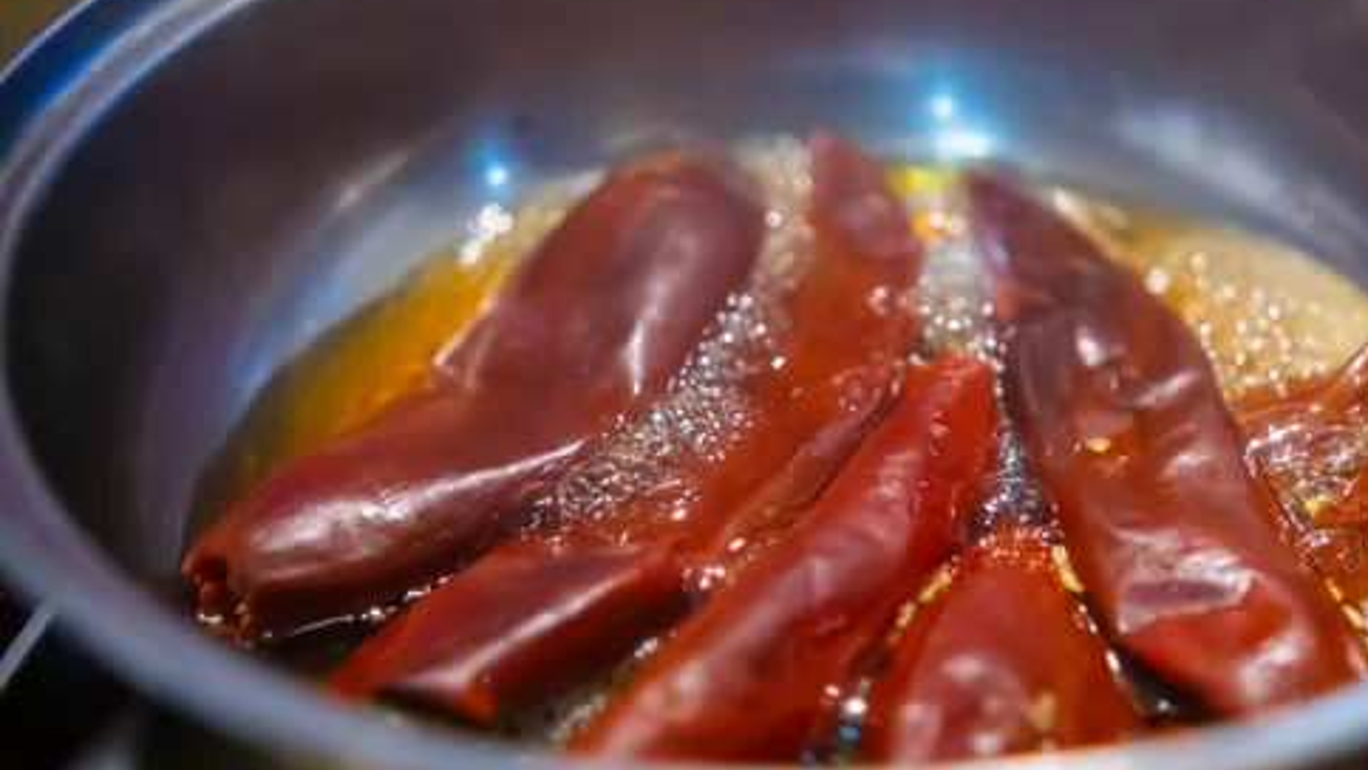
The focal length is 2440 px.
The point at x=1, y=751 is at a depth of 330 mm.
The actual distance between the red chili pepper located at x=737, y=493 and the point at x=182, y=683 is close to 104 mm.
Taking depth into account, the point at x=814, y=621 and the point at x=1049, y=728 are 36 mm apart.
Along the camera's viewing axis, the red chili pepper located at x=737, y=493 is 353 mm out.
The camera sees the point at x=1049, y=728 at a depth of 303 mm.
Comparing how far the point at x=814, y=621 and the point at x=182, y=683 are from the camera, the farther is the point at x=814, y=621.
